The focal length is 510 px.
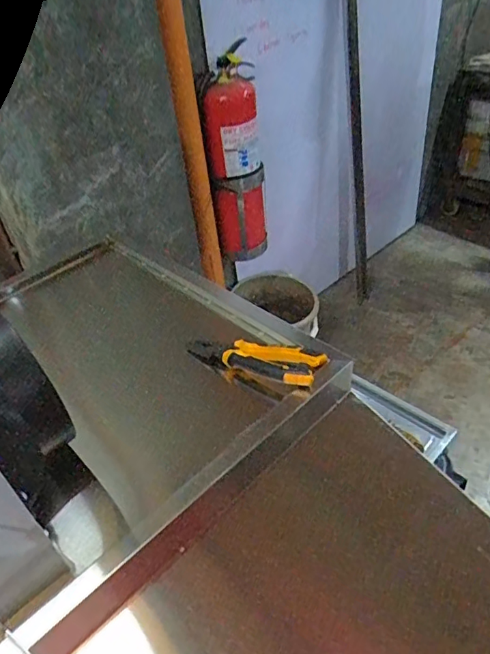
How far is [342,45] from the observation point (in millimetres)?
1514

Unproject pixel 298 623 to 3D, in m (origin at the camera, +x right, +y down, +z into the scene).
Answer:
(0.056, 0.309, 0.527)

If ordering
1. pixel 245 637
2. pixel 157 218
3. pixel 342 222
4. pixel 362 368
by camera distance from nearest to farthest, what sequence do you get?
pixel 245 637 → pixel 157 218 → pixel 362 368 → pixel 342 222

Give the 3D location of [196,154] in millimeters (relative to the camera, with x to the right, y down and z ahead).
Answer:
(-129, -457, 1342)

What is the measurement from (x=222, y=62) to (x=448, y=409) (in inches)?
50.49

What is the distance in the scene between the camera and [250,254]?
1.59 meters

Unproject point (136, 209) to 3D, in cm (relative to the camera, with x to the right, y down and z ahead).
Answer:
(-26.3, -28.6, 123.2)

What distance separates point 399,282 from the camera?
205.4 cm

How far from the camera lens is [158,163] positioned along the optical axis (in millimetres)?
1223

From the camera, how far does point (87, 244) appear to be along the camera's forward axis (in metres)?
1.15

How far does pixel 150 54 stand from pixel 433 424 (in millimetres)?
1025

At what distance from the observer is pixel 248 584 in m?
0.54

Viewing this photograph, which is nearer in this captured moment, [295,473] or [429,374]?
[295,473]

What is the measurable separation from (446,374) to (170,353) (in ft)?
3.90

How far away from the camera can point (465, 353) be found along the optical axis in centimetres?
185.9

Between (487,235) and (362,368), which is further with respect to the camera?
(487,235)

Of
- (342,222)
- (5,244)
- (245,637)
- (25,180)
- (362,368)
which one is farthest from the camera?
(342,222)

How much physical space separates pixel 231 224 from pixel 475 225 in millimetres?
1078

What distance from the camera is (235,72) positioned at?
1294 mm

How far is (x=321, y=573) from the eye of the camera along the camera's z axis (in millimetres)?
538

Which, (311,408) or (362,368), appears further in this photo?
(362,368)

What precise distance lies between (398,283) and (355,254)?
220 millimetres

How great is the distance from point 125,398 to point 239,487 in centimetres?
54.9
